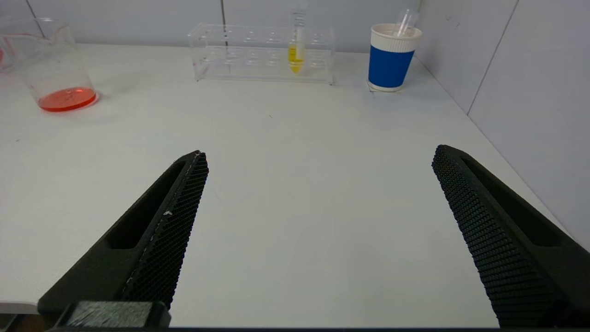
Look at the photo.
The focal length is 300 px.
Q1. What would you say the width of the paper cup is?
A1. Just about 6.4 centimeters.

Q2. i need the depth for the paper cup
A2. It's 44.9 centimeters away.

